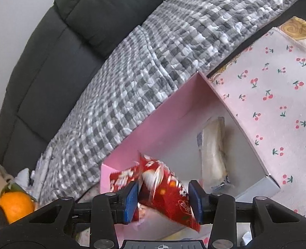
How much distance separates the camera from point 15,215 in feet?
1.141

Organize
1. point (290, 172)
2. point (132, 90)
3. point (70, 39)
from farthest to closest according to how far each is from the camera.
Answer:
point (70, 39)
point (132, 90)
point (290, 172)

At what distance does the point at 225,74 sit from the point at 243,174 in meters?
0.167

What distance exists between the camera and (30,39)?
851mm

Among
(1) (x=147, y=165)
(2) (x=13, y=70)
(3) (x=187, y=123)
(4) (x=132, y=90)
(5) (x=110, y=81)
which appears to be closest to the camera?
(1) (x=147, y=165)

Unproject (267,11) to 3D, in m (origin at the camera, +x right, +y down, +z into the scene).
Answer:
(0.179, -0.186, 0.250)

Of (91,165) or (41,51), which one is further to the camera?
(41,51)

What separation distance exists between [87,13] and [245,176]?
0.805m

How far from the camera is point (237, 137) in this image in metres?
0.231

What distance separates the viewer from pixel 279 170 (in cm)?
17.1

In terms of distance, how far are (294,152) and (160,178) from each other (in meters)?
0.142

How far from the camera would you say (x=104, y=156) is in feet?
1.342

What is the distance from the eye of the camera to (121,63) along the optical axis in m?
0.574

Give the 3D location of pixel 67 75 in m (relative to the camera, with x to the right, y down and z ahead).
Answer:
(-0.384, -0.224, 0.838)

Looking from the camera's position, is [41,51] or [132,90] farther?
[41,51]

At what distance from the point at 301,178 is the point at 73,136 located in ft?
1.849

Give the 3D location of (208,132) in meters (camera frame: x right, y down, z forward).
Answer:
(0.069, 0.010, 0.250)

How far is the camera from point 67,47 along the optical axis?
80.0 centimetres

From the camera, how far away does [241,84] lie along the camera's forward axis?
0.884 ft

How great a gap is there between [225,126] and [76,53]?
2.515ft

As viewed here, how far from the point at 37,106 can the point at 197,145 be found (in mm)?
942

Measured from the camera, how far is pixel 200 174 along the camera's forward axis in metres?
0.249

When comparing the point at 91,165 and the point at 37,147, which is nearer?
the point at 91,165
